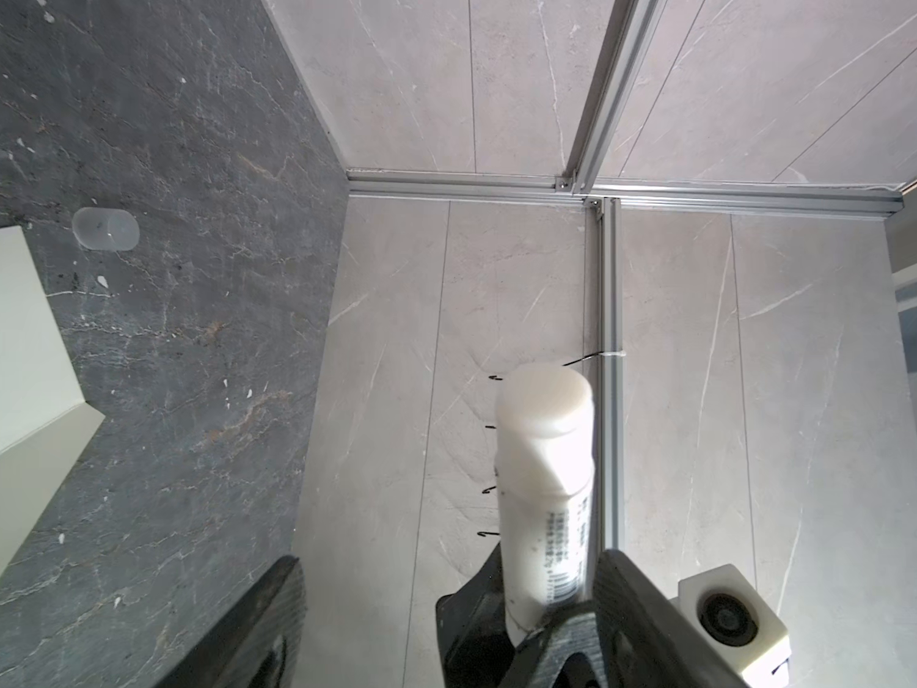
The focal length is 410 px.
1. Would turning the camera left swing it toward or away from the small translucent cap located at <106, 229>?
Toward
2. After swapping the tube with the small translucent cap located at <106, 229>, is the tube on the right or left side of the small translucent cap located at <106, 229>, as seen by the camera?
Left
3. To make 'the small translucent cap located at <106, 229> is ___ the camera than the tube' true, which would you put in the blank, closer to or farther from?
Farther from
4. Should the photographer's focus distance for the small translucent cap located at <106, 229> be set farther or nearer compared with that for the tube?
Farther
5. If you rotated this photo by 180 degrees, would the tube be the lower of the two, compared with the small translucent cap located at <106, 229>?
No
